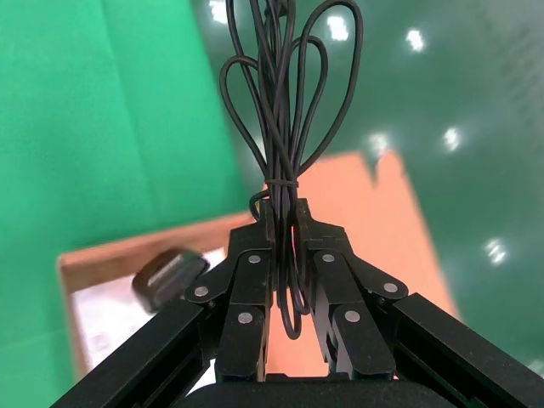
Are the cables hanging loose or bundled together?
They are looped and bundled together.
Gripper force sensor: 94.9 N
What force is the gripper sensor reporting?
The gripper sensor is reporting 94.9 N.
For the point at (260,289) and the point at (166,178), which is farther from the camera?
The point at (166,178)
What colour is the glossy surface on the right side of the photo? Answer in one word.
Green
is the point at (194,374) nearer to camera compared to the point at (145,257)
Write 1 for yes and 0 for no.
1
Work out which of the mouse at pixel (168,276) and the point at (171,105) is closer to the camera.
The mouse at pixel (168,276)
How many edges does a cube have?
A cube has 12 edges.
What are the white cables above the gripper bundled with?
The cables are black, not white.
